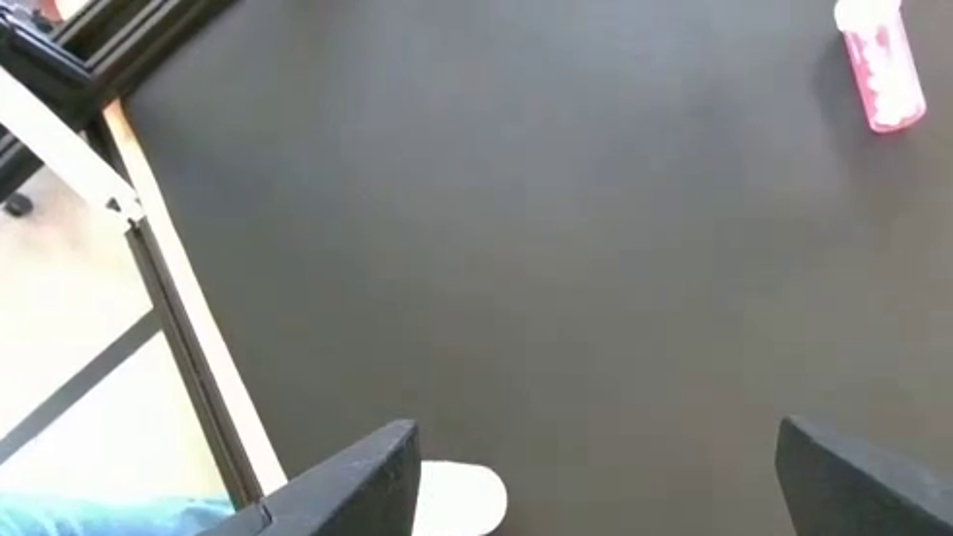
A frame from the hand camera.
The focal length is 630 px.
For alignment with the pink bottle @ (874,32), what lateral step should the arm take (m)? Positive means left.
-0.131
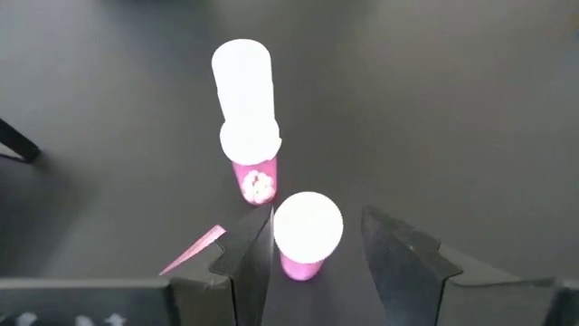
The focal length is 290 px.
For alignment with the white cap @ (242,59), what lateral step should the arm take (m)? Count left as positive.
0.037
